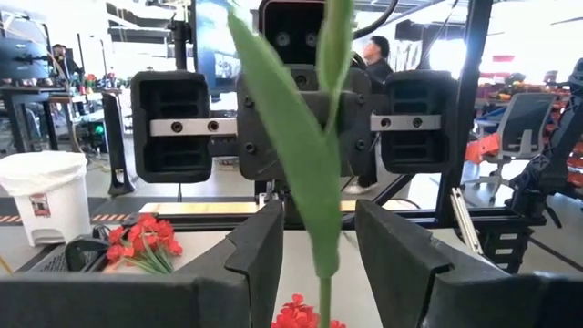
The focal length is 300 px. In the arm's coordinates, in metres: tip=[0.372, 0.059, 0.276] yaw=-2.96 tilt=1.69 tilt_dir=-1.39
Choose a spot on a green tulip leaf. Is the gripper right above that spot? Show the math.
Green tulip leaf: pixel (305, 173)
Where the gripper would land: (321, 218)
Gap right in the picture ≈ -0.006 m
Gap up in the picture ≈ -0.007 m, after correcting for the viewing angle (in raw pixels, the point is above the landing spot)
Picture right, in the arm's axes = (cos(yaw), sin(yaw)) = (cos(-2.96), sin(-2.96)) = (-0.984, -0.181)
Picture up, in the arm's axes = (-sin(yaw), cos(yaw)) = (0.181, -0.984)
Move = gap right × picture right + gap up × picture up = -0.006 × (-0.984, -0.181) + (-0.007) × (0.181, -0.984) = (0.005, 0.008) m
Goal = tip + move = (0.372, 0.059) + (0.005, 0.008) = (0.377, 0.067) m
Distance to move = √(0.005² + 0.008²) = 0.009 m
Lined up (within 0.02 m)? 0.009 < 0.02, so yes
